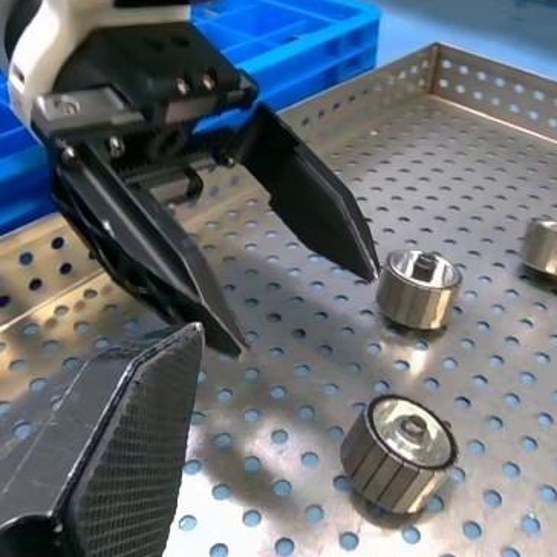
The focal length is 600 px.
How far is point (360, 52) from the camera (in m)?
0.416
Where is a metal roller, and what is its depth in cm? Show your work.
Location: (398, 453)
Edge pixels: (365, 498), (429, 412)
Apparent size = √((429 − 365)² + (498 − 412)²) = 107 px
True size ≈ 3.6 cm
Depth = focal length × true size / apparent size = 600 × 3.6 / 107 = 20.2 cm
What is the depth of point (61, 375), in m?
0.241
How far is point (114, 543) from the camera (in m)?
0.067
